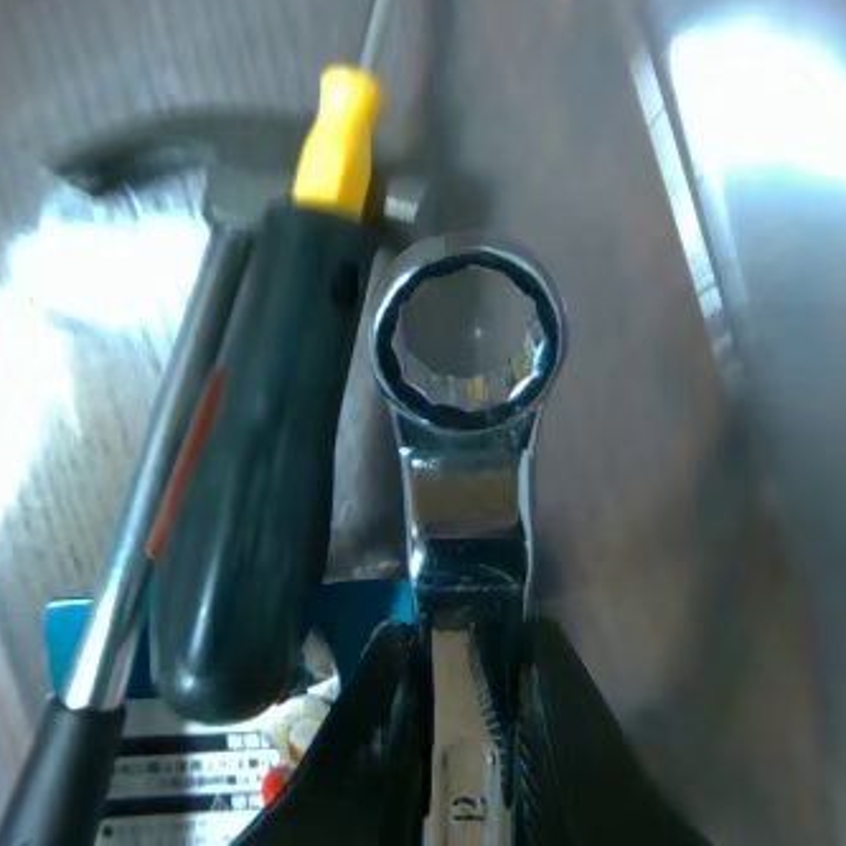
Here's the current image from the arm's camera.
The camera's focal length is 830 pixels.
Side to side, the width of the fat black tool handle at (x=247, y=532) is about 2.0cm.
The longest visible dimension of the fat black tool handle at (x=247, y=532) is 7.0cm.
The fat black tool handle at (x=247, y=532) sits 11.0cm from the camera.
